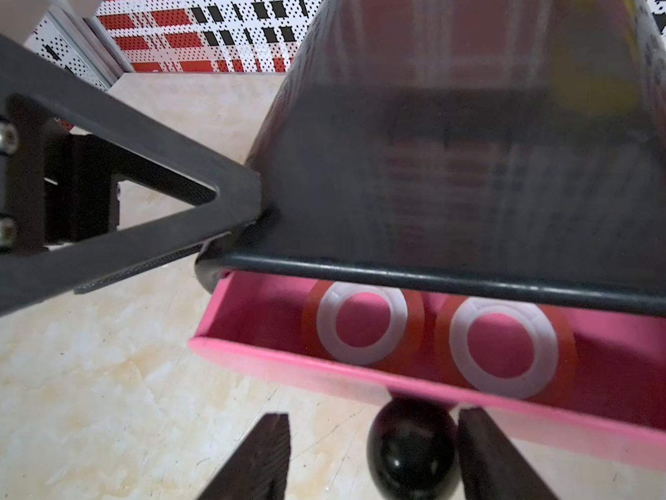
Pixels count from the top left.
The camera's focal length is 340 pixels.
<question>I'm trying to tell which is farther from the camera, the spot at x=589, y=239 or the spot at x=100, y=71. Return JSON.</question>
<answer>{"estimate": "spot at x=100, y=71"}</answer>
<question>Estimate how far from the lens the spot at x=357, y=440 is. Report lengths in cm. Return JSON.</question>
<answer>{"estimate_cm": 25.6}</answer>
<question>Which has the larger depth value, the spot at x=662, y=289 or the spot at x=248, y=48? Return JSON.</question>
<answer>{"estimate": "spot at x=248, y=48"}</answer>
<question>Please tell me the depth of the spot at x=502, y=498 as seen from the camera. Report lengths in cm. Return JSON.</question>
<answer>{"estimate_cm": 6.8}</answer>
